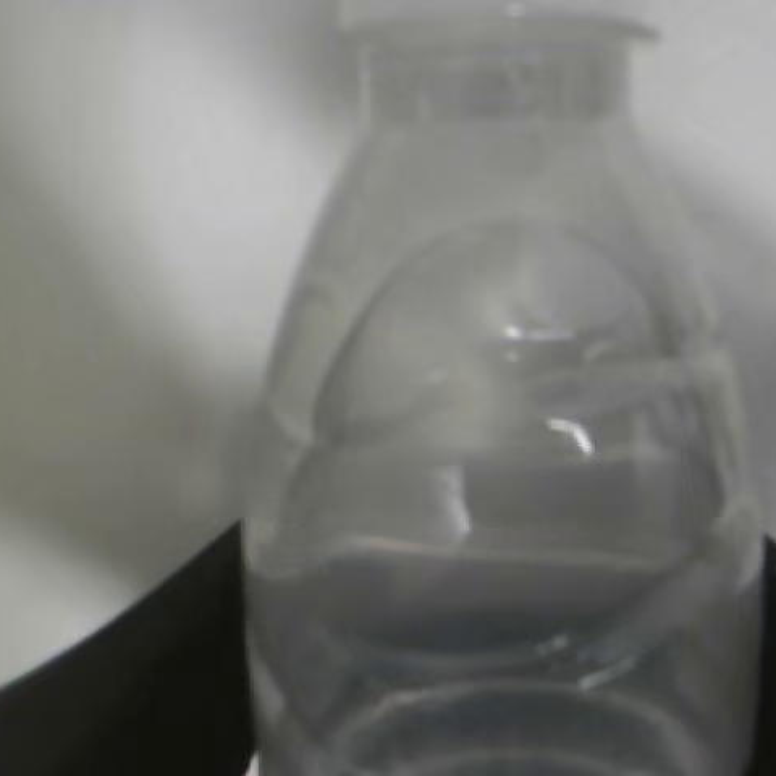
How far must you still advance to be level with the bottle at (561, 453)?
0.6 inches
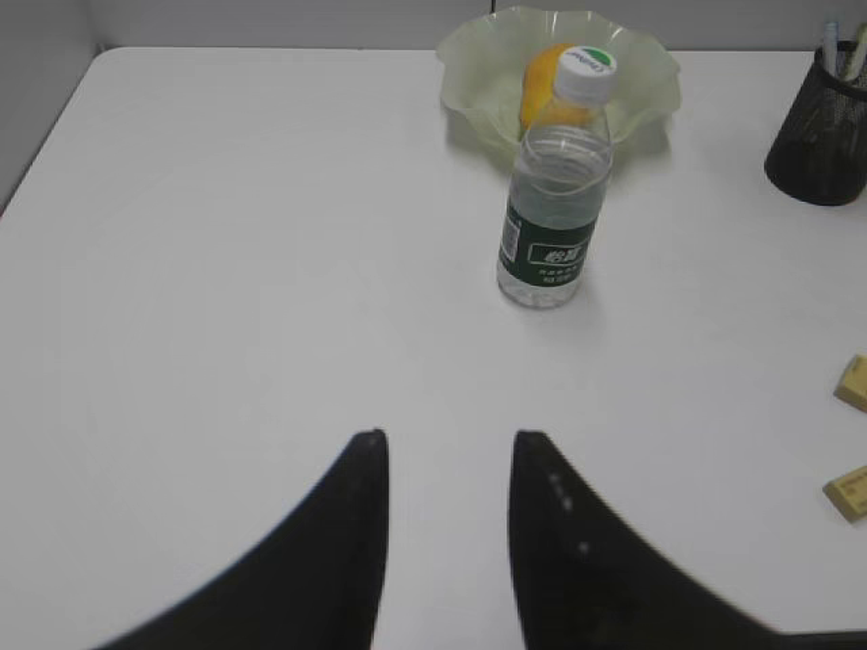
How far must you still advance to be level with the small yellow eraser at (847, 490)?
8.0 inches
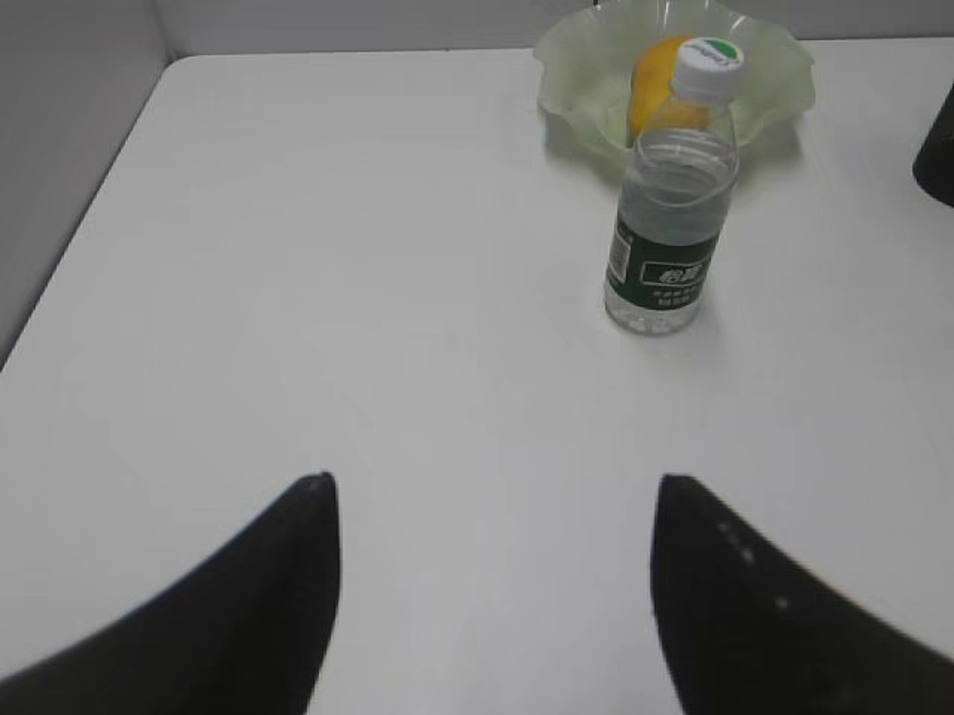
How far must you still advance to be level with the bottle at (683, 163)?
10.6 inches
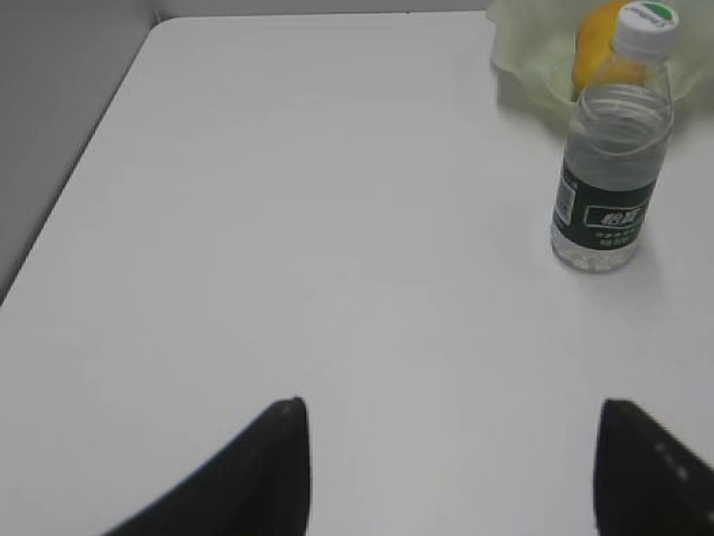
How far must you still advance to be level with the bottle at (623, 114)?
10.6 inches
